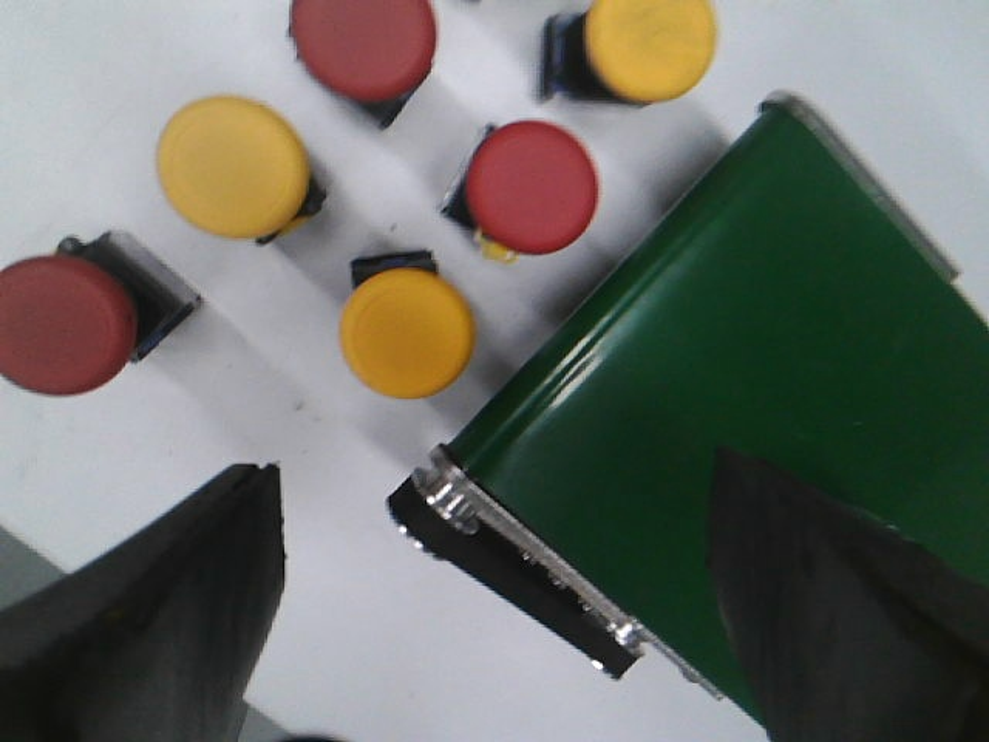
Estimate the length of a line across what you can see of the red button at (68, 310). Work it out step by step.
Actual span ≈ 3.6 cm
Endpoints: (68, 257), (68, 393)
Apparent span = 393 − 257 = 136 px
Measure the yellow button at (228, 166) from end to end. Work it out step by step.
Actual span ≈ 3.7 cm
Endpoints: (158, 166), (308, 166)
Apparent span = 308 − 158 = 150 px
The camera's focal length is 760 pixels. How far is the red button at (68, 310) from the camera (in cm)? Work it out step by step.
Depth = focal length × actual span ÷ apparent span = 760 × 3.6 ÷ 136 = 20.1 cm
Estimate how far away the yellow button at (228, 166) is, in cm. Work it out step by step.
Depth = focal length × actual span ÷ apparent span = 760 × 3.7 ÷ 150 = 18.7 cm
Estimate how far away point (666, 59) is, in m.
0.21
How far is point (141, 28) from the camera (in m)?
0.26
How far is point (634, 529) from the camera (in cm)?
24.2
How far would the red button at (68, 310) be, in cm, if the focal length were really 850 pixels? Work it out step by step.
Depth = focal length × actual span ÷ apparent span = 850 × 3.6 ÷ 136 = 22.5 cm
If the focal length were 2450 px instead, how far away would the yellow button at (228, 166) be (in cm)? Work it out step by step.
Depth = focal length × actual span ÷ apparent span = 2450 × 3.7 ÷ 150 = 60.4 cm
